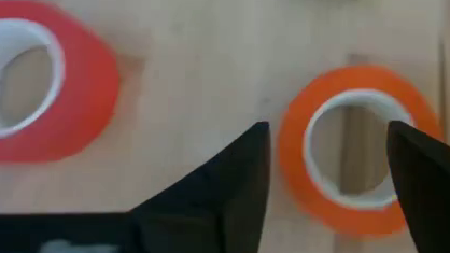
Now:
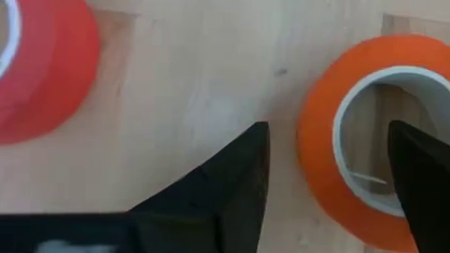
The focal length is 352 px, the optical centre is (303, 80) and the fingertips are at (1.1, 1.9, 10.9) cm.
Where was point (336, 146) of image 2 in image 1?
[308, 156]
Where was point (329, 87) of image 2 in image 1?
[302, 107]
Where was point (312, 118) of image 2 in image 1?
[287, 134]
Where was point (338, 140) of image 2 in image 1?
[309, 151]
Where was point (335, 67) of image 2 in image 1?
[306, 91]
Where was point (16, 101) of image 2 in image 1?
[58, 126]
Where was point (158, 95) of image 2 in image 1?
[166, 121]
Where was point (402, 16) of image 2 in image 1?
[362, 54]
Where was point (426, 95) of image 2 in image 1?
[382, 114]
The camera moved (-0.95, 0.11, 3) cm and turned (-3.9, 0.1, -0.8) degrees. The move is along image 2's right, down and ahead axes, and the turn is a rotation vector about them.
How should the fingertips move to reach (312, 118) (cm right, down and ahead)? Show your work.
In image 1: (287, 134)
Lens distortion: small
Without the rotation = (287, 134) rotated by (3.9, -0.1, 0.8) degrees = (286, 109)
Shift in x = 286 - 312 = -26 px
Pixels from centre = 286 - 303 = -17 px
Depth = (focal length * move right - pixels from centre * move ahead) / shift = (352 * (-0.95) - (-17) * 3) / (-26) = (-334.4 - (-51)) / (-26) = -283.4 / (-26) = 10.9 cm
Right of the camera = (x - centre x) * depth / focal length = (312 - 303) * 10.9 / 352 = 0.3 cm
Down from the camera = (y - centre y) * depth / focal length = (118 - 80) * 10.9 / 352 = 1.2 cm
From the fingertips = (right, down, depth) - fingertips = (0.3, 1.2, 10.9) - (1.1, 1.9, 10.9) = (-0.8, -0.7, 0.0) cm
Between the fingers? yes
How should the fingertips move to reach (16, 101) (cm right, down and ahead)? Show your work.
In image 1: (58, 126)
Lens distortion: small
Without the rotation = (58, 126) rotated by (3.9, -0.1, 0.8) degrees = (58, 98)
Shift in x = 58 - 16 = 42 px
Pixels from centre = 58 - 303 = -245 px
Depth = (focal length * move right - pixels from centre * move ahead) / shift = (352 * (-0.95) - (-245) * 3) / 42 = (-334.4 - (-735)) / 42 = 400.6 / 42 = 9.5 cm
Right of the camera = (x - centre x) * depth / focal length = (16 - 303) * 9.5 / 352 = -7.7 cm
Down from the camera = (y - centre y) * depth / focal length = (101 - 80) * 9.5 / 352 = 0.6 cm
From the fingertips = (right, down, depth) - fingertips = (-7.7, 0.6, 9.5) - (1.1, 1.9, 10.9) = (-8.8, -1.3, -1.4) cm
Between the fingers? no
